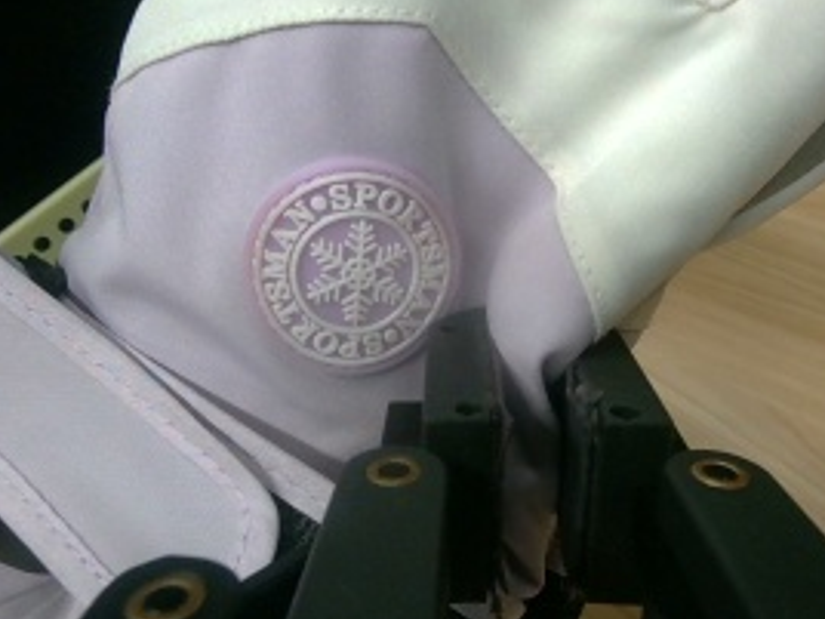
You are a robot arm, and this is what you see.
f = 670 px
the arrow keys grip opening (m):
arrow keys not visible
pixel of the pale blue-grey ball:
not in view
